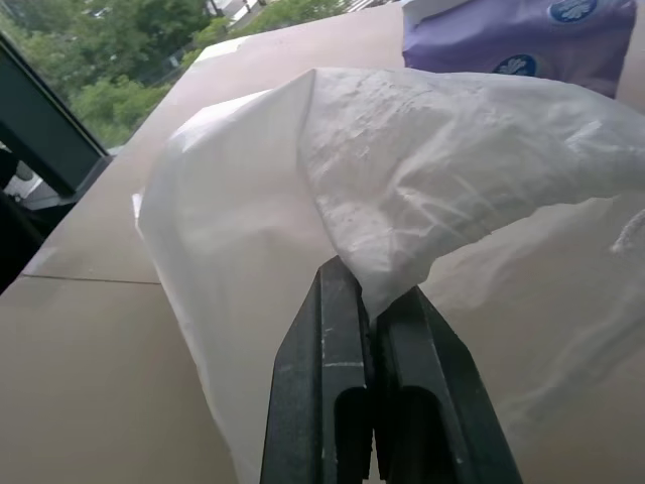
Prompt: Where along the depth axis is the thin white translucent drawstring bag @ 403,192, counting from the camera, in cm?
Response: About 7.8 cm

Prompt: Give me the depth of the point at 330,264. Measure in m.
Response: About 0.076 m

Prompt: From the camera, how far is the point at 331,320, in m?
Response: About 0.066 m

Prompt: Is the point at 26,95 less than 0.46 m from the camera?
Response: No

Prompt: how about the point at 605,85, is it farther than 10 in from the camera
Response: No

